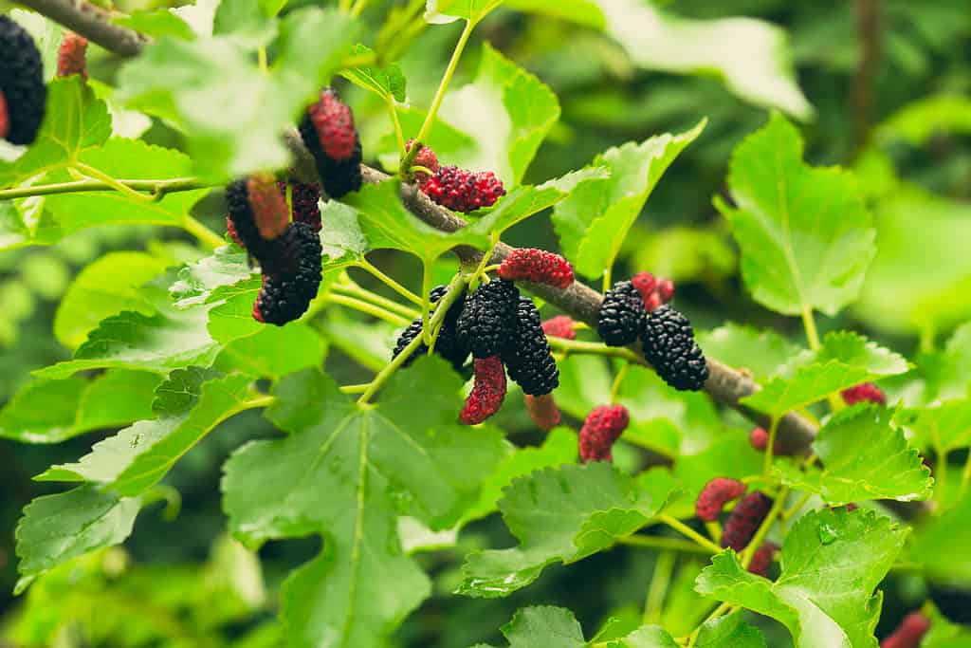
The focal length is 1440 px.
[request] Along whichever side is longest, how long is the unripe red mulberry near (x=463, y=189), in centimeters?
[reply] about 2.0 centimetres
[request] Before I do anything, I need to know how wide the unripe red mulberry near (x=463, y=189) is. In centimeters, please.
[reply] about 1.0 centimetres
[request] will need to grip the black mulberry on branch near (x=530, y=353), how wide is it
In centimeters, please.
[reply] about 1.2 centimetres
